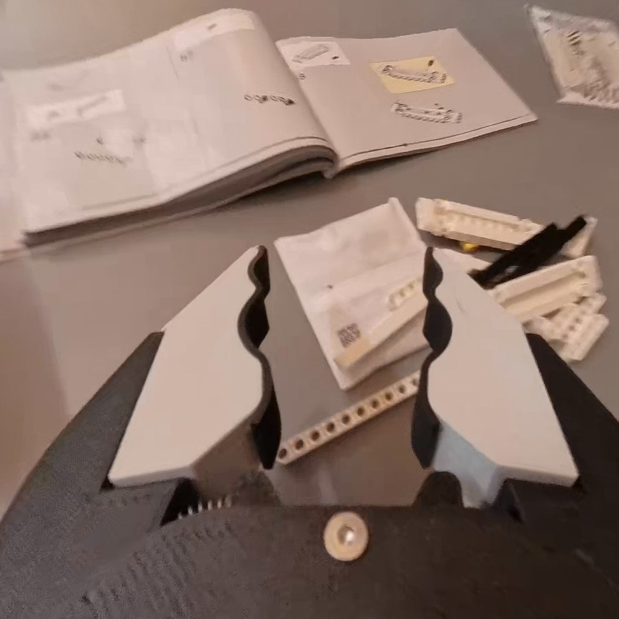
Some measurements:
How far is the open instruction booklet located at column 218, row 125 from the white parts bag located at column 355, row 301? I need it in cm. Answer in a sentence. -> Between the open instruction booklet located at column 218, row 125 and the white parts bag located at column 355, row 301, the distance is 13.1cm.
What's the camera's distance to the open instruction booklet located at column 218, row 125? I need it in cm. Answer in a sentence. -> The z-distance from the camera to the open instruction booklet located at column 218, row 125 is 21.7cm.
Can you measure the surface at column 276, row 245 to the surface at column 460, row 129? I need it in cm. Answer in a sentence. -> distance from the surface at column 276, row 245 to the surface at column 460, row 129 is roughly 17.7cm
What is the distance between the camera and the surface at column 460, row 129? I need it in cm. Answer in a sentence. -> Measured from the camera, the surface at column 460, row 129 is 26.5cm away.
For this image, determine the depth of the white parts bag located at column 355, row 301. I need it in cm. Answer in a sentence. -> The camera is separated from the white parts bag located at column 355, row 301 by 20.4cm.
the surface at column 276, row 245 or the surface at column 434, row 73 nearer to camera
Answer in a sentence. -> Comparing how far the surface at column 276, row 245 and the surface at column 434, row 73 are from the camera, the nearer is the surface at column 276, row 245.
what is distance of the surface at column 320, row 289 to the camera
I need it in cm. Answer in a sentence. -> Measured from the camera, the surface at column 320, row 289 is 20.7cm away.
